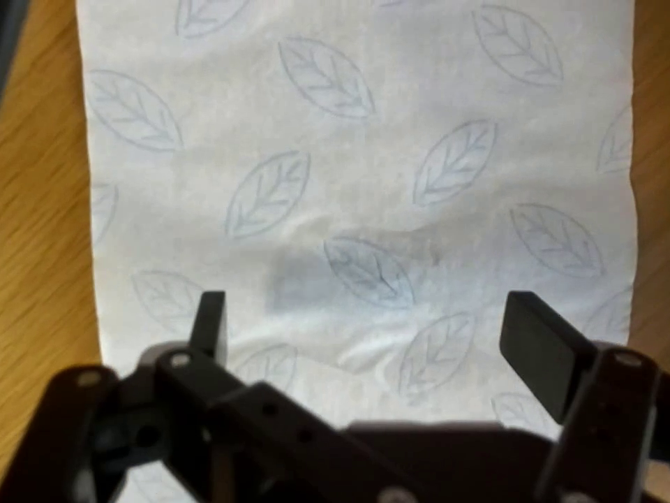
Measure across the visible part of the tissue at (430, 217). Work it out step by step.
True size ≈ 19.8 cm
Edges: (91, 217), (636, 217)
Size in the image = 636 - 91 = 545 px
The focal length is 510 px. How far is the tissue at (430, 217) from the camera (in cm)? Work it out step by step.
Distance from the camera = focal length · true size / size in the image = 510 · 19.8 / 545 = 18.5 cm
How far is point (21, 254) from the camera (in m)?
0.183
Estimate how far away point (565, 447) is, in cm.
7.9
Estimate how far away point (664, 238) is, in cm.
19.0
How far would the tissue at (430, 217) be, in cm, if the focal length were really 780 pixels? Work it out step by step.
Distance from the camera = focal length · true size / size in the image = 780 · 19.8 / 545 = 28.3 cm
